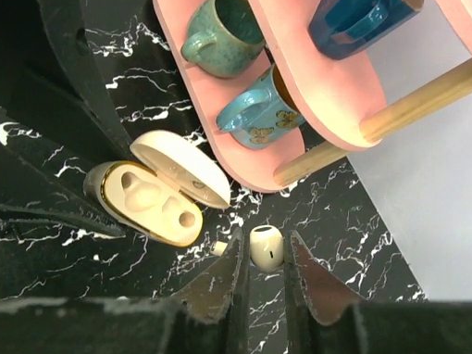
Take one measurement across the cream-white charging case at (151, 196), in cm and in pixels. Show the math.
Real size ≈ 4.3 cm
Opposite edges: (124, 224), (197, 149)
Size in pixels = √((197 - 124)² + (224 - 149)²) = 105 px
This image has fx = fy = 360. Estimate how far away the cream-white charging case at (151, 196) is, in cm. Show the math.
Depth = focal length × real size / size in pixels = 360 × 4.3 / 105 = 14.7 cm
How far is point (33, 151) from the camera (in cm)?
38.6
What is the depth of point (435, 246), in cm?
69.9
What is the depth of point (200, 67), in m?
0.523
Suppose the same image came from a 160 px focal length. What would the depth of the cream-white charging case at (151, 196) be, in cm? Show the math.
Depth = focal length × real size / size in pixels = 160 × 4.3 / 105 = 6.6 cm
